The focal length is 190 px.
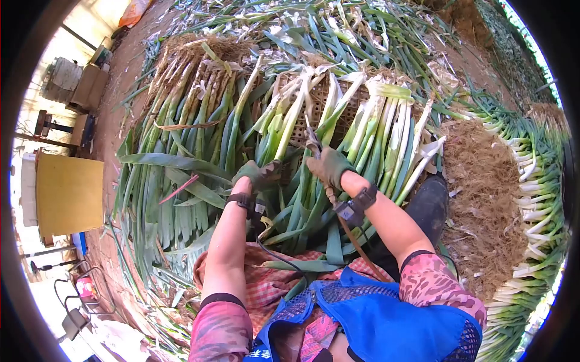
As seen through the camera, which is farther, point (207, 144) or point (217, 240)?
point (207, 144)

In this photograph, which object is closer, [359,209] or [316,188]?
[359,209]

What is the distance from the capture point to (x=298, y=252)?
0.524 m

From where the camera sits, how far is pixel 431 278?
191 mm

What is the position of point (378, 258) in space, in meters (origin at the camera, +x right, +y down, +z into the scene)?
(0.215, 0.184, 0.412)

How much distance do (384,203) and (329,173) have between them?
0.131 m

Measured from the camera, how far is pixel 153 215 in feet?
1.463

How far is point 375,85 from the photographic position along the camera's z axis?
20.29 inches

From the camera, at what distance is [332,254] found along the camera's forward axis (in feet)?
1.448

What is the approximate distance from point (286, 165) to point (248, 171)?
0.146m

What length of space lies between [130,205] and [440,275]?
858 millimetres

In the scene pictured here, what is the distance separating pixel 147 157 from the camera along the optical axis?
0.431 meters

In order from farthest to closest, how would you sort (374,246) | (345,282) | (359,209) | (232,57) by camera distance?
(232,57) > (374,246) > (359,209) > (345,282)

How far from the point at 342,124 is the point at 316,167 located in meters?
0.260

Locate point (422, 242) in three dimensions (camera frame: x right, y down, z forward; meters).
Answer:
(0.254, 0.112, 0.290)

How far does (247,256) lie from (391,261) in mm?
362

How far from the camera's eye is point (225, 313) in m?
0.199

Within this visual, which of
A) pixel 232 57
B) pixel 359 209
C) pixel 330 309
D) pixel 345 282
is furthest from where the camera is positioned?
pixel 232 57

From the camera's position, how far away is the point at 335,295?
0.845ft

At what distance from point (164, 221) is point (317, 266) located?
485 mm

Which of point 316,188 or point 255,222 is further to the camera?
point 316,188

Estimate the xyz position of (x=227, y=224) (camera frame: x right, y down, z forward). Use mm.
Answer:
(-134, 78, 353)

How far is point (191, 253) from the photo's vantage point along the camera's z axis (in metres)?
0.542
